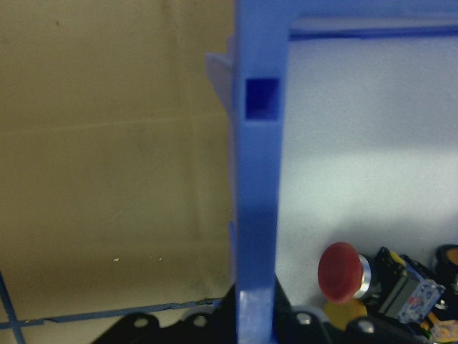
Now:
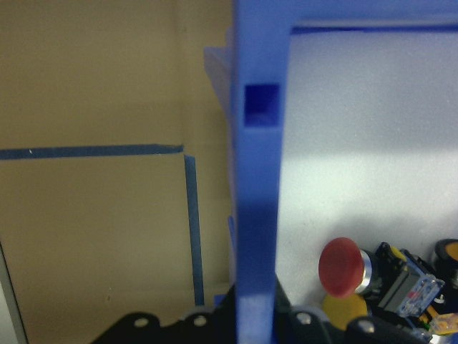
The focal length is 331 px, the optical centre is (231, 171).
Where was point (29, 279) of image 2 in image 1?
out of view
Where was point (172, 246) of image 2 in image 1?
out of view
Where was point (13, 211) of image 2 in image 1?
out of view
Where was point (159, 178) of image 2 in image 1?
out of view
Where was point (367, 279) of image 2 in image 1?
moved
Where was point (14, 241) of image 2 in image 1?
out of view
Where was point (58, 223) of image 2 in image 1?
out of view
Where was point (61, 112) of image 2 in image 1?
out of view
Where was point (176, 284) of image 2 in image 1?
out of view
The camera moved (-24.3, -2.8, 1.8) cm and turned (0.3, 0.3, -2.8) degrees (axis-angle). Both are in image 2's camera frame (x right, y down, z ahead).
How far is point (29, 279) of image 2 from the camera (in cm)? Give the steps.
In image 1: out of view, so can't triangulate
Estimated depth ≈ 33.6 cm
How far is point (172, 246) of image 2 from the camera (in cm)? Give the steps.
In image 1: out of view, so can't triangulate
Estimated depth ≈ 33.9 cm
